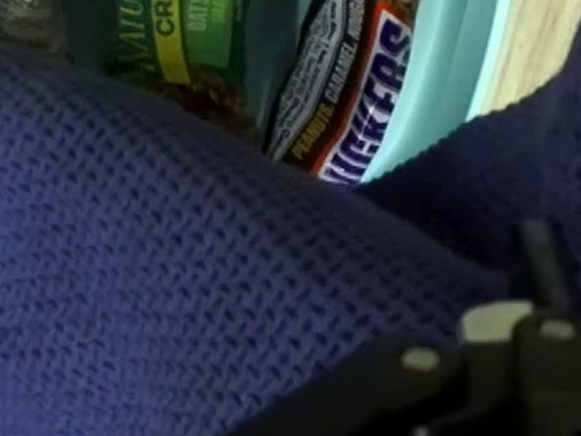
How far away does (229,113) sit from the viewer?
30.7 cm

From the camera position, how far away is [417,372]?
0.118 m

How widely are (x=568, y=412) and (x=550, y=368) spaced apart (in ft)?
0.049

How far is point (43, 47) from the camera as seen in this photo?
11.67 inches

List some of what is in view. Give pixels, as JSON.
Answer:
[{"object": "purple-blue woven cloth", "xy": [96, 246]}]

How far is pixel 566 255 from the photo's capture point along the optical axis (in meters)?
0.151

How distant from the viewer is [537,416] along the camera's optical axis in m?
0.098

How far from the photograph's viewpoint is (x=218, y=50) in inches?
11.56

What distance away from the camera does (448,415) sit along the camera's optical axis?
117 mm

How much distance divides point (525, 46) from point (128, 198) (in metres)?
0.172

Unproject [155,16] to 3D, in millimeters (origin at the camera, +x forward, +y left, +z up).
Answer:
(289, 39, 59)

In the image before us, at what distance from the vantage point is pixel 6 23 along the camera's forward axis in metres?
0.291

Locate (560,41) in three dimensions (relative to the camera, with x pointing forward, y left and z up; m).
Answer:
(0.312, -0.088, 0.058)

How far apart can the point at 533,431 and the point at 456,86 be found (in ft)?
0.720
